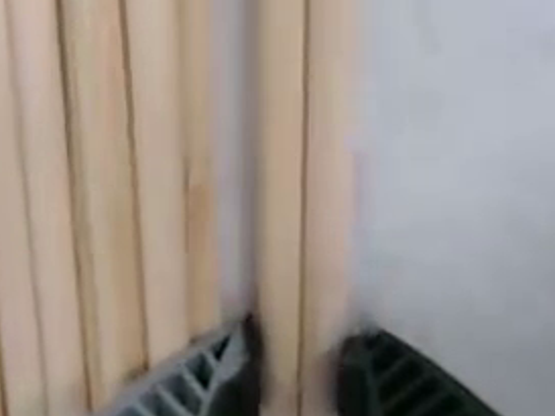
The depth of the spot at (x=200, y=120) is 11cm.
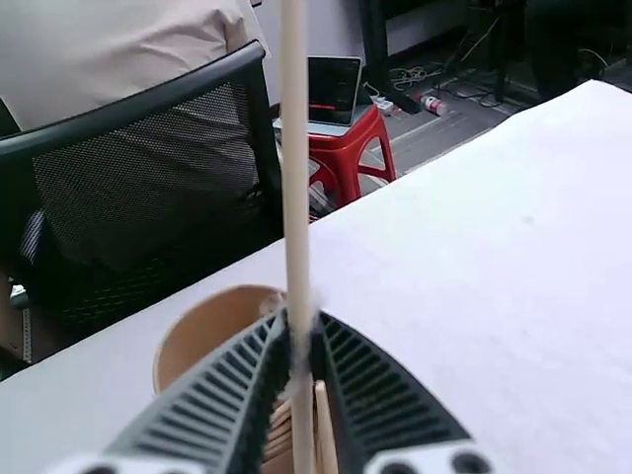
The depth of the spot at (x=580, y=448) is 30cm.
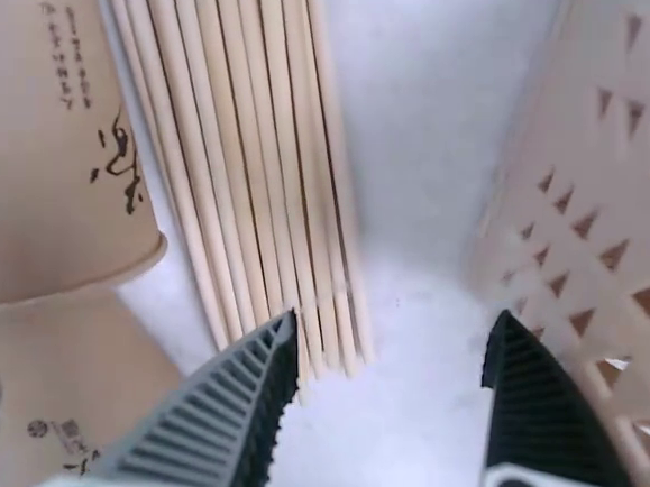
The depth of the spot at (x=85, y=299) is 15cm.
